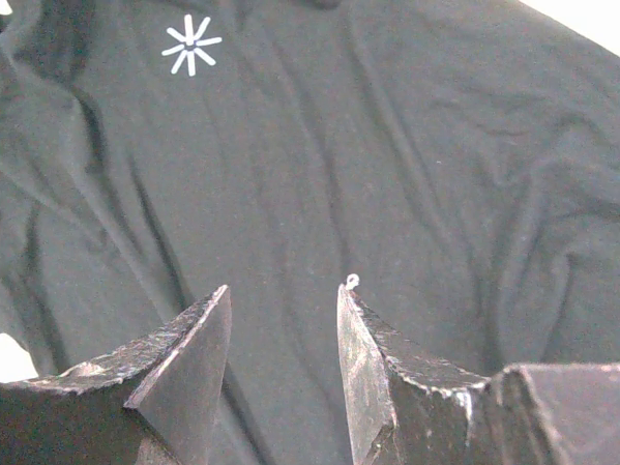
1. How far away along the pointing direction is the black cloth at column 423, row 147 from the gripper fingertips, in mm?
165 millimeters.
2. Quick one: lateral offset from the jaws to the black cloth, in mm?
97 millimeters right.
